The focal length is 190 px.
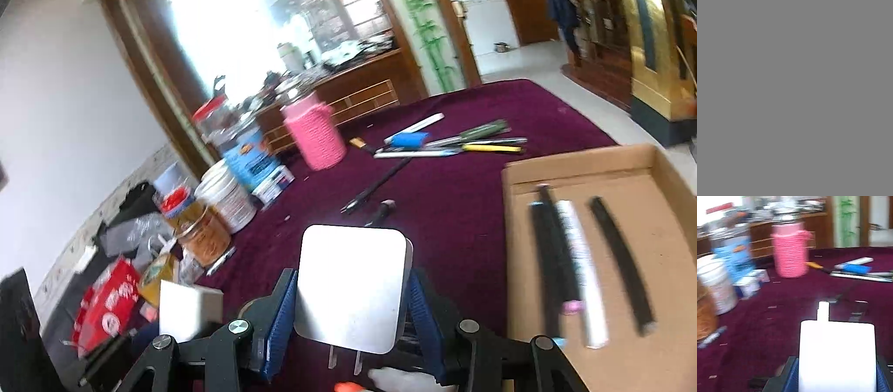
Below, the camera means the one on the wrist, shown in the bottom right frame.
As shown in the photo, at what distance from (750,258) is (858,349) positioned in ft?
1.42

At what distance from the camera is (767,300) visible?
425mm

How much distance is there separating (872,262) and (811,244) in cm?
73.8

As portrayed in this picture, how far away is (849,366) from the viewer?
0.10 m

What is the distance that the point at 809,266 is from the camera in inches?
22.19

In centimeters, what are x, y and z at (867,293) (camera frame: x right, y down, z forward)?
(15.6, -0.2, 39.1)

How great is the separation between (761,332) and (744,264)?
0.21 meters

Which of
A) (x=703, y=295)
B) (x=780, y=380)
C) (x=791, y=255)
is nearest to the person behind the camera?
(x=780, y=380)

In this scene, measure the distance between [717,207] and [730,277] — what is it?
179 mm

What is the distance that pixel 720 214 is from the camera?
0.40m

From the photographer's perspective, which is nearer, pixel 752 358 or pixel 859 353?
pixel 859 353

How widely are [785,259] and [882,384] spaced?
0.43 m

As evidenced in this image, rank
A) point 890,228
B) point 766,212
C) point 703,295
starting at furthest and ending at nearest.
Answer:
point 890,228
point 766,212
point 703,295

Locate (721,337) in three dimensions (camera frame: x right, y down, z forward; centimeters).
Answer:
(-14.3, 7.8, 33.2)

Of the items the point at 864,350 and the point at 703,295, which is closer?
the point at 864,350

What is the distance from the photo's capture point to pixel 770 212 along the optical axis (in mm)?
1131

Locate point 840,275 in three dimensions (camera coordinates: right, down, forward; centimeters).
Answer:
(11.7, -4.9, 47.8)

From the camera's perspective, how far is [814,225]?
3.824 ft

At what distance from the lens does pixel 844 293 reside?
0.40 m

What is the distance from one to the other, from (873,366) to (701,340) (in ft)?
1.07

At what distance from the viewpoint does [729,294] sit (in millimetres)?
406

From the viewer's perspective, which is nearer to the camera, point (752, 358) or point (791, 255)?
point (752, 358)

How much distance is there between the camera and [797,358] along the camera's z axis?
10.6 centimetres
